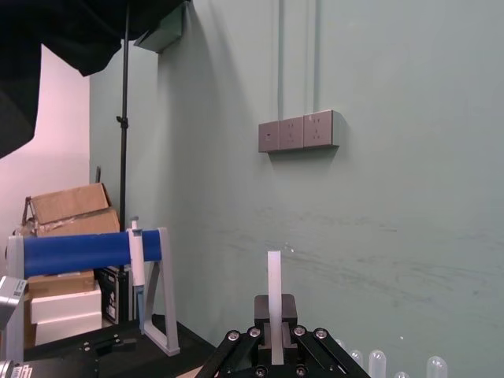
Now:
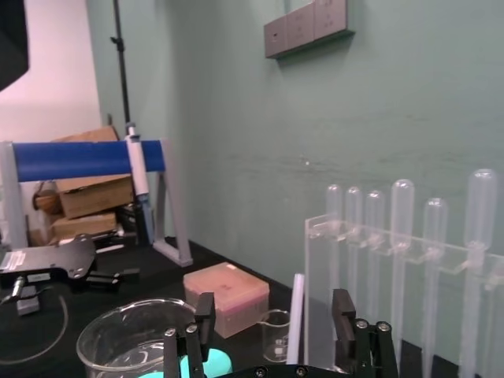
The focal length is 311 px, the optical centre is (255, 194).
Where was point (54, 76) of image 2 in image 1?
[49, 128]
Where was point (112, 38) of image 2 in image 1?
[117, 118]
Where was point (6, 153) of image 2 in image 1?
[17, 248]
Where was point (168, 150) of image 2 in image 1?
[165, 239]
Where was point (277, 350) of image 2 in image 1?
out of view
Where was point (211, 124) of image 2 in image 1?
[202, 198]
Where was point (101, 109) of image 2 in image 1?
[92, 160]
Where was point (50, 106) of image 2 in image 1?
[40, 156]
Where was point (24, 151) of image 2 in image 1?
[32, 246]
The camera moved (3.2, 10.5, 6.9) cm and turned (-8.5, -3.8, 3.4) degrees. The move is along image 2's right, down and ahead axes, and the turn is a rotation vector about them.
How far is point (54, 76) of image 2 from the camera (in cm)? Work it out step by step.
In image 1: (49, 128)
Lens distortion: small
With the camera's turn undone = (49, 128) rotated by (8.5, 3.8, -3.4) degrees = (65, 94)
Shift in y = 94 − 76 = 18 px
Pixels from centre = 94 − 194 = -100 px
Depth = (focal length × move down − pixels from centre × move ahead) ÷ shift = (311 × 10.5 − (-100) × 6.9) ÷ 18 = (3265.5 − (-690)) ÷ 18 = 3955.5 ÷ 18 = 219.8 cm
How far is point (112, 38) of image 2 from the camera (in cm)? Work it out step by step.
In image 1: (117, 118)
Lens distortion: small
With the camera's turn undone = (117, 118) rotated by (8.5, 3.8, -3.4) degrees = (130, 78)
Shift in y = 78 − 38 = 40 px
Pixels from centre = 78 − 194 = -116 px
Depth = (focal length × move down − pixels from centre × move ahead) ÷ shift = (311 × 10.5 − (-116) × 6.9) ÷ 40 = (3265.5 − (-800.4)) ÷ 40 = 4065.9 ÷ 40 = 101.6 cm
